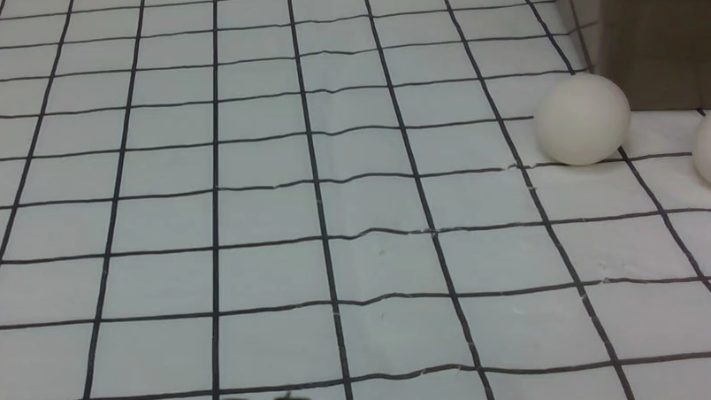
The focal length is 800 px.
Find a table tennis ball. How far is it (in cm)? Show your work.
Pixel: (584, 105)
Edge pixels: (582, 74), (582, 164)
Span in pixels = 164 − 74 = 90 px
Actual span ≈ 4.1 cm
Distance from the camera = focal length × actual span ÷ span in pixels = 800 × 4.1 ÷ 90 = 36.4 cm
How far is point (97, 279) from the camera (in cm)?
34.0
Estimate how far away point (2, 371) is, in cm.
30.6
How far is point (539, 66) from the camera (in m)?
0.438
